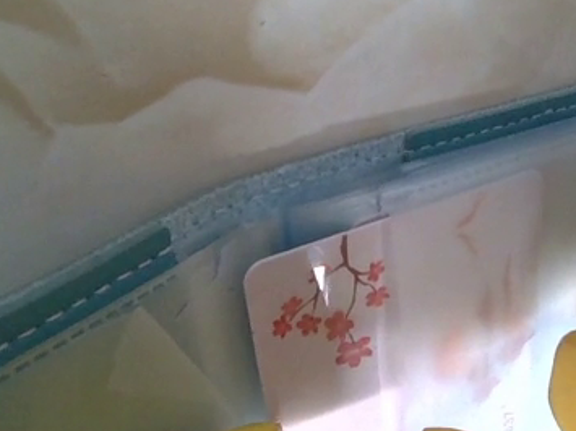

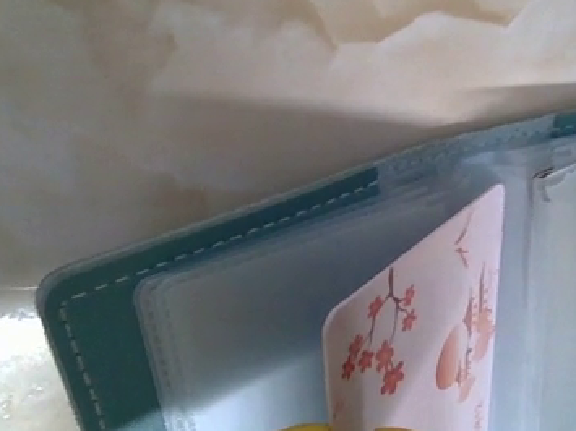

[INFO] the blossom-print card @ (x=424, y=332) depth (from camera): 10.7 centimetres
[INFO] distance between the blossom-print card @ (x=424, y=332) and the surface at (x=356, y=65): 4.8 centimetres
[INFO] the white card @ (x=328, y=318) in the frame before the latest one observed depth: 9.4 centimetres
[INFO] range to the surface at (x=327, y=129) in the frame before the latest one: 9.5 centimetres
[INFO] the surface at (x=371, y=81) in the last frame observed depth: 11.3 centimetres
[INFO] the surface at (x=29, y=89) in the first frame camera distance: 7.6 centimetres
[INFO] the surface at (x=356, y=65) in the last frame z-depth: 11.2 centimetres
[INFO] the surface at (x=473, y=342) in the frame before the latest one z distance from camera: 11.1 centimetres
